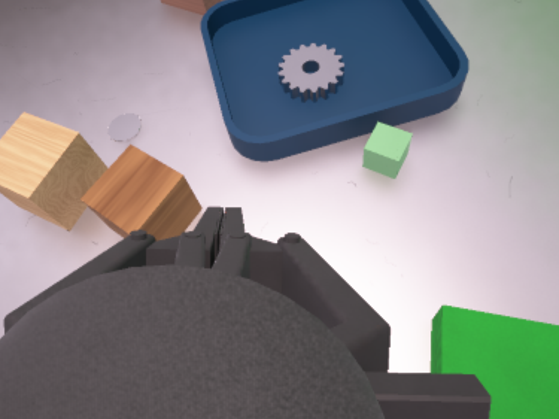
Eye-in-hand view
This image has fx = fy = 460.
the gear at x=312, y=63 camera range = 0.270 meters
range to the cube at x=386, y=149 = 0.229 meters
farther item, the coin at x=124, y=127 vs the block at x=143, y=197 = the coin
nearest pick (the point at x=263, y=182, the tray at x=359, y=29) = the point at x=263, y=182
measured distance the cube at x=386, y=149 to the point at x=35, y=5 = 0.311 meters
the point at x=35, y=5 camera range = 0.344 meters
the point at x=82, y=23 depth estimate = 0.327 meters
